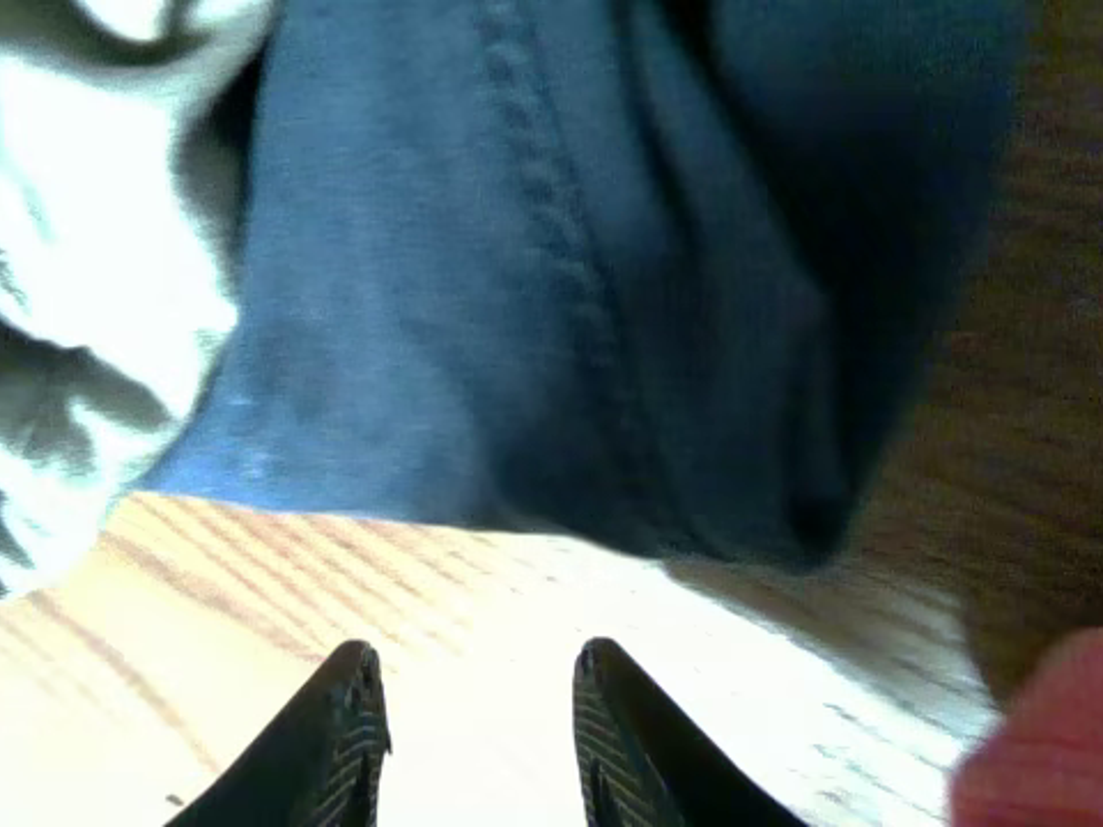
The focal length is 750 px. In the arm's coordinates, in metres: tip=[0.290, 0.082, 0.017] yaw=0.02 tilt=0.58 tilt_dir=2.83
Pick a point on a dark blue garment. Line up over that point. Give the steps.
Dark blue garment: pixel (614, 219)
Spot straight below the gripper: (569, 585)
Gap right in the image ≈ 0.020 m
Gap up in the image ≈ 0.058 m
Image right, in the arm's axes = (cos(yaw), sin(yaw)) = (cos(0.02), sin(0.02)) = (1.000, 0.020)
Image up, in the arm's axes = (-sin(yaw), cos(yaw)) = (-0.020, 1.000)
Move = gap right × image right + gap up × image up = 0.020 × (1.000, 0.020) + 0.058 × (-0.020, 1.000) = (0.019, 0.058) m
Target = tip + move = (0.290, 0.082) + (0.019, 0.058) = (0.309, 0.140) m
Distance to move = √(0.019² + 0.058²) = 0.061 m
Already lined up (within 0.02 m)? 0.061 ≥ 0.02, so no
